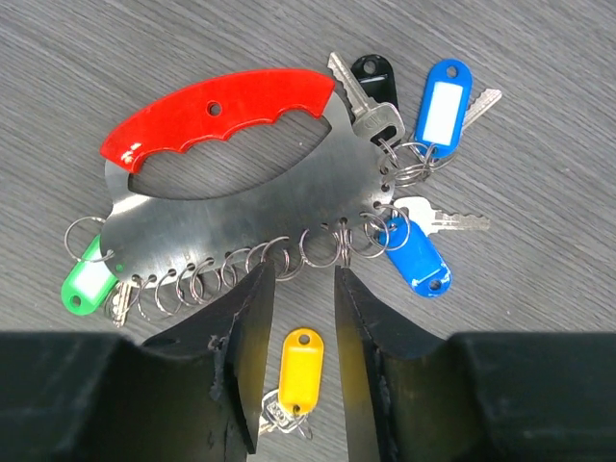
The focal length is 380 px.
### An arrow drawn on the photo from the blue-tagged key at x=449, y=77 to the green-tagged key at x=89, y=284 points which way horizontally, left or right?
Left

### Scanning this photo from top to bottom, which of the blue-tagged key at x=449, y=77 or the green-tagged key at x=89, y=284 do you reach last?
The green-tagged key

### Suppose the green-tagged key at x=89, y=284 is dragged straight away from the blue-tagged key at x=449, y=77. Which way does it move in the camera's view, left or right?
Left

